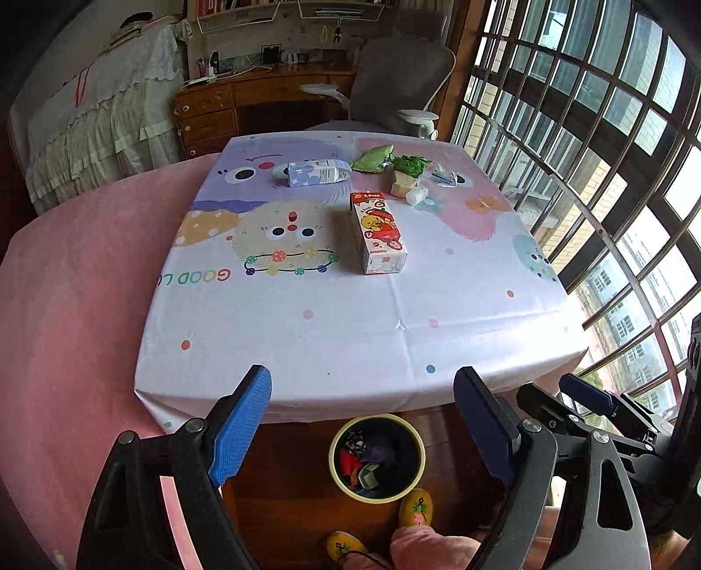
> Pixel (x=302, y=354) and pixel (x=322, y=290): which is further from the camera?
pixel (x=322, y=290)
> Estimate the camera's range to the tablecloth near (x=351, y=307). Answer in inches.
12.9 inches
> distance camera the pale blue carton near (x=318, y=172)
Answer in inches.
17.5 inches
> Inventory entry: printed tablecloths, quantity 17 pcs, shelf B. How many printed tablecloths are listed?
The inventory lists 17 pcs of printed tablecloths.
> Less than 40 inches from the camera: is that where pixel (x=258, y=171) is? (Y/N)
Y
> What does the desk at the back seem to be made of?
Brown wood
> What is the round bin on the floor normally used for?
It is normally used for holding rubbish.
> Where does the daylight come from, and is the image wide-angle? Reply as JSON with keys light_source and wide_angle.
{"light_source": "window on the right", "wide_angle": true}
